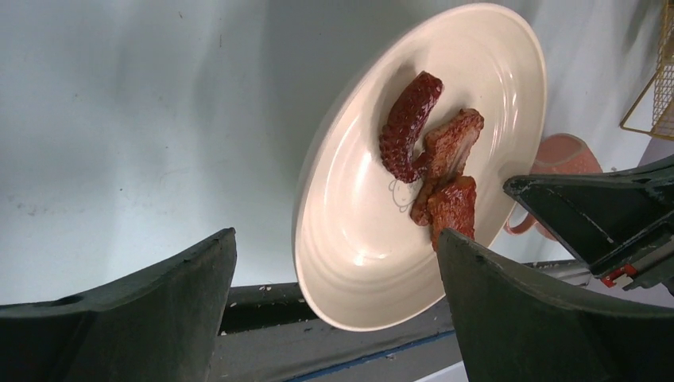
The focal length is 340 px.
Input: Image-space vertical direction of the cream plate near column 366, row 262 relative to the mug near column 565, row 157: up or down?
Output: down
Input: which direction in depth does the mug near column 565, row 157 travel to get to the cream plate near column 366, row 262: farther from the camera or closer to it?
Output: closer
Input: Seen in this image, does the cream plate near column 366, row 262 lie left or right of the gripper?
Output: right
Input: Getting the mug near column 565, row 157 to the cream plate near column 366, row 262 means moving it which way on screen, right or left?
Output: left
